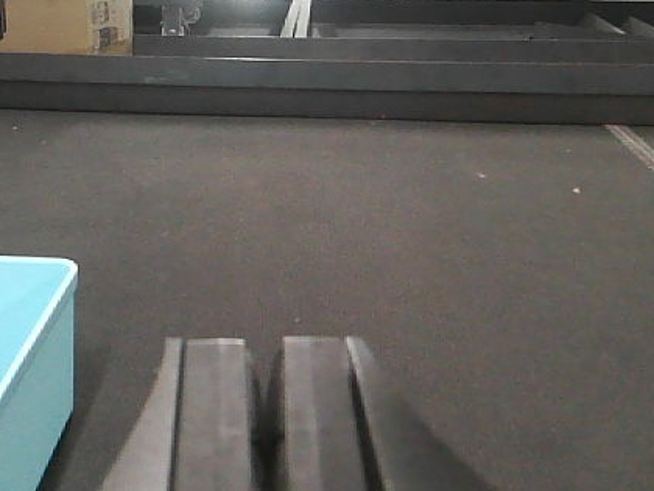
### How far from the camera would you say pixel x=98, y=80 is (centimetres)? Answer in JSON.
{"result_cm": 96.4}

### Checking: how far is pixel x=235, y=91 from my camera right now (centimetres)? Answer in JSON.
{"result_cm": 97.8}

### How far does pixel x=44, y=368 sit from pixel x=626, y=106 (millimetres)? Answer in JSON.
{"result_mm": 823}

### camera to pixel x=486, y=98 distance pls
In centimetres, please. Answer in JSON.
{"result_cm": 99.0}

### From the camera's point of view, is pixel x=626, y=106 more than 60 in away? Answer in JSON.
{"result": false}

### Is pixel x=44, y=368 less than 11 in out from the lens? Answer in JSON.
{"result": false}

